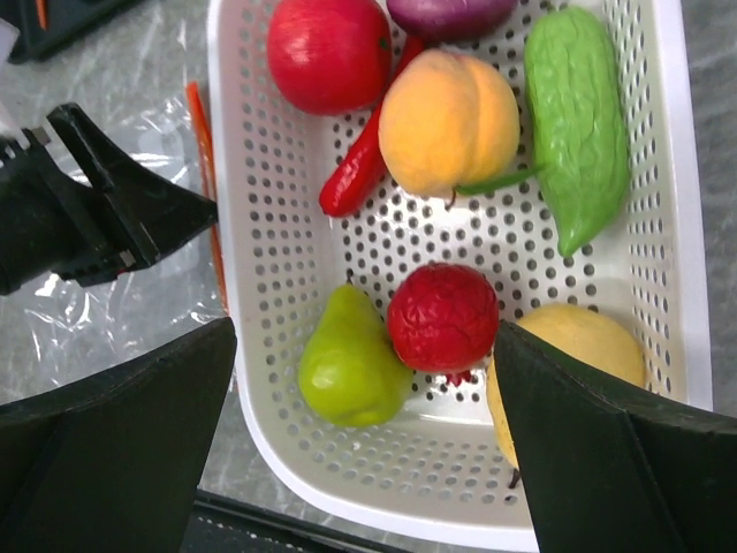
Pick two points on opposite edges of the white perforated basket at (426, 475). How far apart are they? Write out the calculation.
Actual size ≈ 24.1 cm
Opposite edges: (227, 284), (702, 254)
Size in pixels = √((702 − 227)² + (284 − 254)²) = 476 px
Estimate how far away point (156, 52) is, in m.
0.419
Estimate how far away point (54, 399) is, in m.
0.083
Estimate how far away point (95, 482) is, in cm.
7.8
